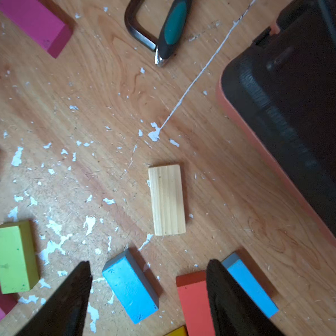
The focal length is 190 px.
Would the pale wooden block at (166, 200) make it through a 20 mm-wide passage?

no

the depth at the pale wooden block at (166, 200)? Use mm.

175 mm

What's the end-to-end length of the pale wooden block at (166, 200)? Use mm.

61 mm

